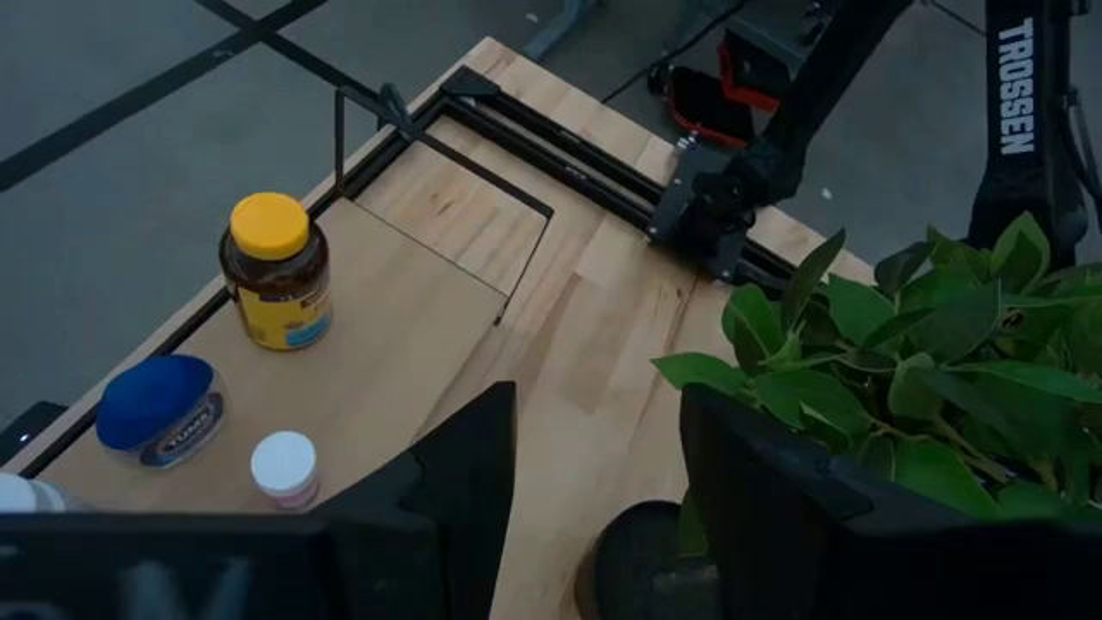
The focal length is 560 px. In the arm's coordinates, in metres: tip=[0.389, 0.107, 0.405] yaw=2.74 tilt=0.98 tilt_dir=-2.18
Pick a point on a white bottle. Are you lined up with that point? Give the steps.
White bottle: at (28, 496)
Spot straight below the gripper: below the picture
Offset right in the picture ≈ -0.220 m
Offset up in the picture ≈ 0.039 m
Picture right, in the arm's axes = (cos(yaw), sin(yaw)) = (cos(2.74), sin(2.74)) = (-0.920, 0.391)
Picture up, in the arm's axes = (-sin(yaw), cos(yaw)) = (-0.391, -0.920)
Move = offset right * picture right + offset up * picture up = -0.220 * (-0.920, 0.391) + 0.039 * (-0.391, -0.920) = (0.187, -0.122) m
Goal = tip + move = (0.389, 0.107) + (0.187, -0.122) = (0.576, -0.015) m
Distance to move = sqrt(0.187^2 + (-0.122)^2) = 0.223 m
Lined up (within 0.02 m)? 0.223 >= 0.02, so no
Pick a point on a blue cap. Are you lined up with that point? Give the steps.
Blue cap: at (150, 395)
Spot straight below the gripper: below the picture
Offset right in the picture ≈ -0.186 m
Offset up in the picture ≈ 0.103 m
Picture right, in the arm's axes = (cos(yaw), sin(yaw)) = (cos(2.74), sin(2.74)) = (-0.920, 0.391)
Picture up, in the arm's axes = (-sin(yaw), cos(yaw)) = (-0.391, -0.920)
Move = offset right * picture right + offset up * picture up = -0.186 * (-0.920, 0.391) + 0.103 * (-0.391, -0.920) = (0.131, -0.167) m
Goal = tip + move = (0.389, 0.107) + (0.131, -0.167) = (0.520, -0.060) m
Distance to move = sqrt(0.131^2 + (-0.167)^2) = 0.212 m
Lined up (within 0.02 m)? 0.212 >= 0.02, so no
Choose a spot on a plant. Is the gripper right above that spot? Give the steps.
Plant: at (932, 369)
Spot straight below the gripper: below the picture
Offset right in the picture ≈ 0.126 m
Offset up in the picture ≈ 0.041 m
Picture right, in the arm's axes = (cos(yaw), sin(yaw)) = (cos(2.74), sin(2.74)) = (-0.920, 0.391)
Picture up, in the arm's axes = (-sin(yaw), cos(yaw)) = (-0.391, -0.920)
Move = offset right * picture right + offset up * picture up = 0.126 * (-0.920, 0.391) + 0.041 * (-0.391, -0.920) = (-0.132, 0.012) m
Goal = tip + move = (0.389, 0.107) + (-0.132, 0.012) = (0.257, 0.119) m
Distance to move = sqrt((-0.132)^2 + 0.012^2) = 0.133 m
Lined up (within 0.02 m)? 0.133 >= 0.02, so no
